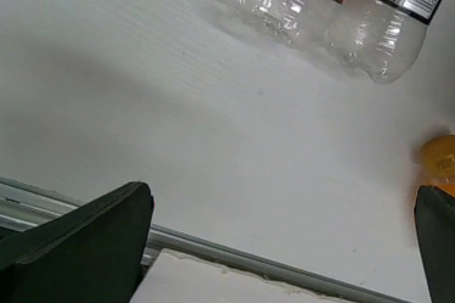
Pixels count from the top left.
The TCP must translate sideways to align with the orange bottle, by 129 mm to the right.
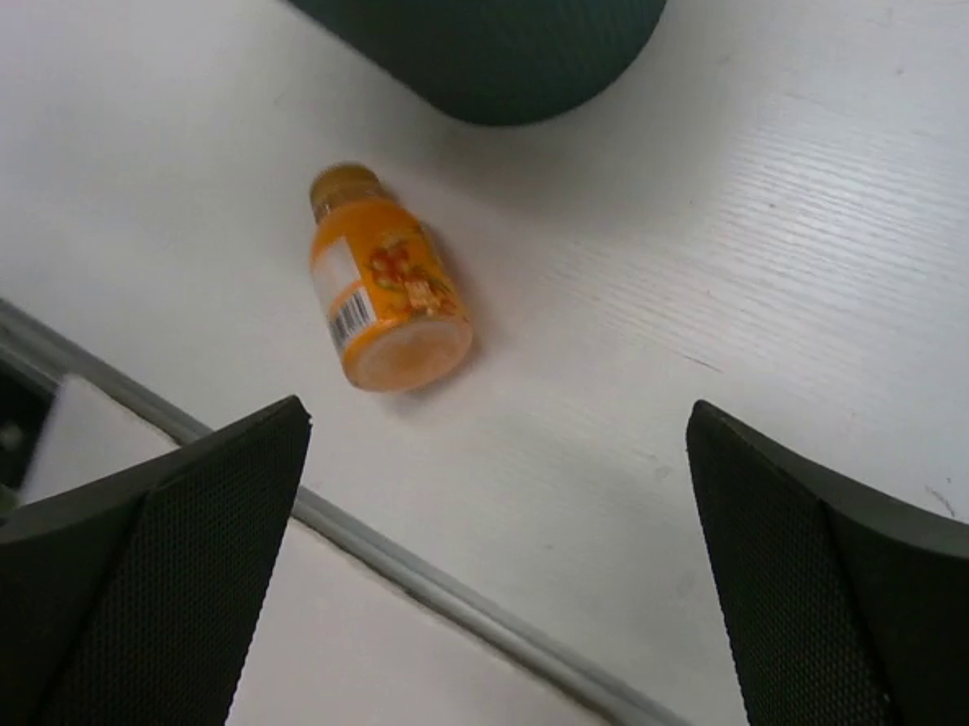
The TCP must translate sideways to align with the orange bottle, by 48 mm to the left.
